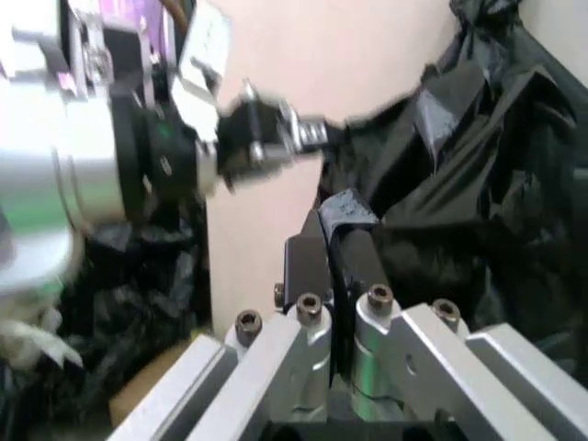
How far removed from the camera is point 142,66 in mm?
1042

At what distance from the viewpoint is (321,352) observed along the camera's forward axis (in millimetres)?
85

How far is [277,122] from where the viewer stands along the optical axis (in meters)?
0.214

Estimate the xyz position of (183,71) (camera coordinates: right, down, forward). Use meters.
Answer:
(-0.073, -0.077, 0.204)

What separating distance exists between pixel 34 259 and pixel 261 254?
0.525 metres

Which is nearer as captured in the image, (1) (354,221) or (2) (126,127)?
(1) (354,221)

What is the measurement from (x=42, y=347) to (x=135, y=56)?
72.9cm

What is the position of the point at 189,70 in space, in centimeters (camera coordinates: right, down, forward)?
(-7.0, -7.8, 20.7)

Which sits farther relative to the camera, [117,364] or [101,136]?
[117,364]

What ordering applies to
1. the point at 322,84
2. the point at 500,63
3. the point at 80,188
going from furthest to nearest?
1. the point at 322,84
2. the point at 500,63
3. the point at 80,188

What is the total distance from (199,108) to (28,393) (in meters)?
0.687

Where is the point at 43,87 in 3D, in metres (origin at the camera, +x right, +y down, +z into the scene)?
(-0.133, -0.054, 0.161)

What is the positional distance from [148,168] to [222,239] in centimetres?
58.9

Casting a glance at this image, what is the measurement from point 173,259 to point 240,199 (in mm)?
412

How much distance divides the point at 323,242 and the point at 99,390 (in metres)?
0.715

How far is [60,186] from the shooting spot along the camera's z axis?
16.1 centimetres

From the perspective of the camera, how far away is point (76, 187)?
0.166 meters

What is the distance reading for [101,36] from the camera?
940 millimetres

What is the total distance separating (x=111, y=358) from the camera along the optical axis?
0.662 meters

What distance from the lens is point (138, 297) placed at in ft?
2.591

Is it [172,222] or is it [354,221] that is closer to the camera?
[354,221]

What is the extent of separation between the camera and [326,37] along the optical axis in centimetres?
50.5

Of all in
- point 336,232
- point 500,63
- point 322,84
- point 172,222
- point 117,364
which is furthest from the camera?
point 172,222
